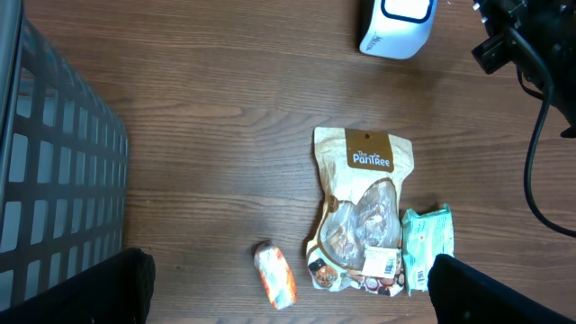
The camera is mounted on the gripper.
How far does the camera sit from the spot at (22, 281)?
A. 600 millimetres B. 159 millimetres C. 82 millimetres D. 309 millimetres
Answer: B
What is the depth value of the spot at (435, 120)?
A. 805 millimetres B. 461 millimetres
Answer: B
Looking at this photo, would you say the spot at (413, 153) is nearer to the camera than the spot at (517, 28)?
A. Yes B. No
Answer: B
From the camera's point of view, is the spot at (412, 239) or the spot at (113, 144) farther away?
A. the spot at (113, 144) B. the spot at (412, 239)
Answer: B
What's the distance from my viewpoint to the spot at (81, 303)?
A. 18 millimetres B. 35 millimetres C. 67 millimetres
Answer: C
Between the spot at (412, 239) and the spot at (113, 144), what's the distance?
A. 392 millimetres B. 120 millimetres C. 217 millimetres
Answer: A
